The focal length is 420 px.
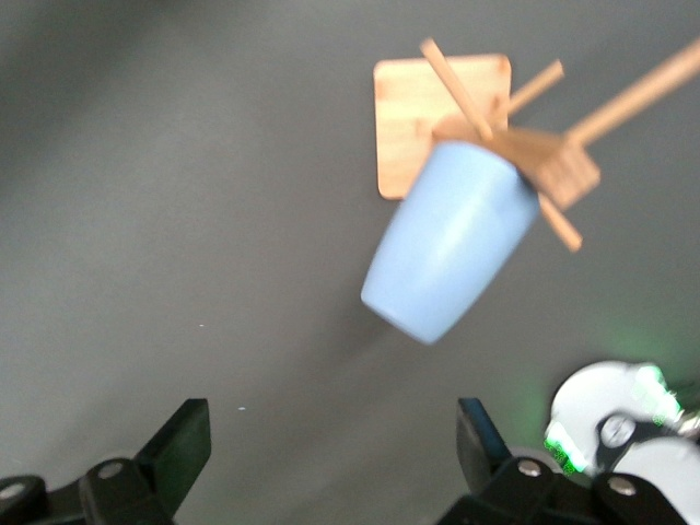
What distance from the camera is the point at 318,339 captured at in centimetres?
62.9

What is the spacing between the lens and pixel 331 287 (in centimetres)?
59.9

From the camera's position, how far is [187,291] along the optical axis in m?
0.605

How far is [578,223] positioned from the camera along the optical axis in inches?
22.08

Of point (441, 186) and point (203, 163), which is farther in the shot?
point (203, 163)

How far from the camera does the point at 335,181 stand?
0.546 metres

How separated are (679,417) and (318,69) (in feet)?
2.122

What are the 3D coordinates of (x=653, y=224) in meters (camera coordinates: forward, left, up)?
(0.560, -0.401, 0.053)

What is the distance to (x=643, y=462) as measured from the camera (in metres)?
0.489

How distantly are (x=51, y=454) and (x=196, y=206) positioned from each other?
1.727ft

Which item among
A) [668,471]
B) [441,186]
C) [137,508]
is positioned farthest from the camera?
[668,471]

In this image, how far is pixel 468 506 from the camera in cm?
8.5

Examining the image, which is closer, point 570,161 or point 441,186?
point 570,161

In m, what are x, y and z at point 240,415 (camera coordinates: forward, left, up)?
(0.679, 0.182, -0.243)

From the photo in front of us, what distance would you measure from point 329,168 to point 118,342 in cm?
41.6

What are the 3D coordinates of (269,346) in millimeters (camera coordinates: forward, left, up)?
(634, 125, -123)

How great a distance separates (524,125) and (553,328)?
29.5 centimetres

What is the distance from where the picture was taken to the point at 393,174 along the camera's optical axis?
0.532 metres

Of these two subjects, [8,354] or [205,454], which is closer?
[205,454]

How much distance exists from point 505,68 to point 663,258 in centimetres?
34.3

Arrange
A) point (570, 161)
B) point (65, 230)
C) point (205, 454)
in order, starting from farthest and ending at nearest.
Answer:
point (65, 230) → point (570, 161) → point (205, 454)

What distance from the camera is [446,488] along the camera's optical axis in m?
0.724

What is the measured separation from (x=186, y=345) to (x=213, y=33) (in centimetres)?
42.7
